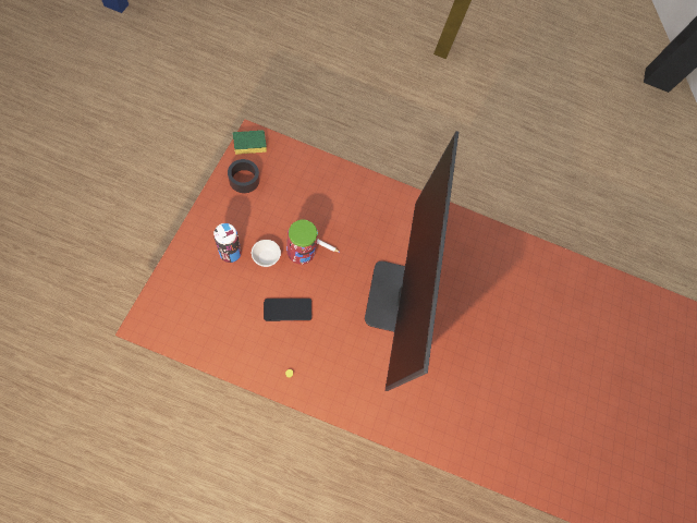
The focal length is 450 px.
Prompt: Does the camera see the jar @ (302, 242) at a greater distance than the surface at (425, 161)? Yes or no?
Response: no

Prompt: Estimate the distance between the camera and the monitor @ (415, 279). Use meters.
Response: 1.17 m

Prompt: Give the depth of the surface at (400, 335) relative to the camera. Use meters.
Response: 1.20 m

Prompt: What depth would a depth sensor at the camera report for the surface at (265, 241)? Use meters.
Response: 1.40 m

